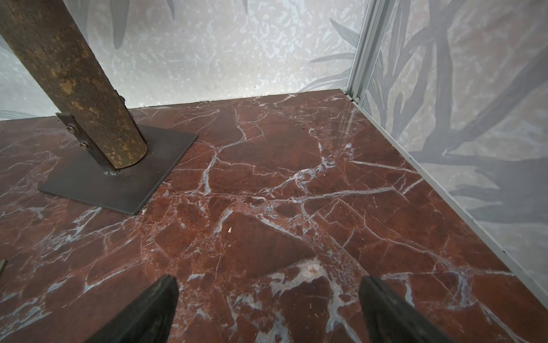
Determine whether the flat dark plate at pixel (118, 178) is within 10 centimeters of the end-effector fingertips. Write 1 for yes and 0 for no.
0

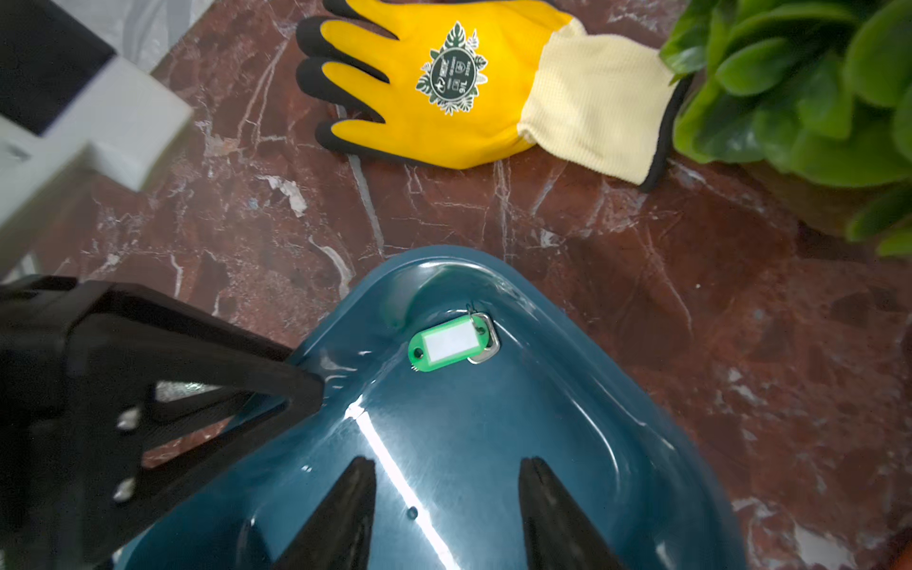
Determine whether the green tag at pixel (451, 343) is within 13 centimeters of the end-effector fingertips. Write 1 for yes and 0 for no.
1

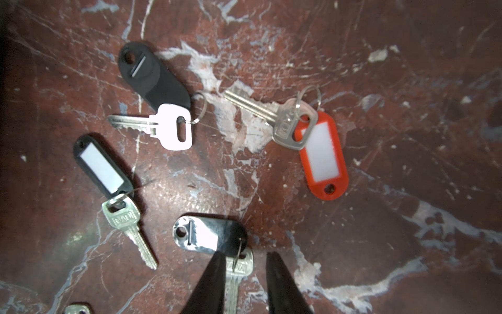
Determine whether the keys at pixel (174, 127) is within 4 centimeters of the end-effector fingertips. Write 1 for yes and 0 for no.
0

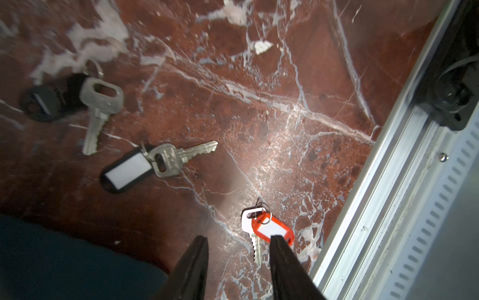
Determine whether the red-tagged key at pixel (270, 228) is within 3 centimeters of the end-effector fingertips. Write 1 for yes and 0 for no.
0

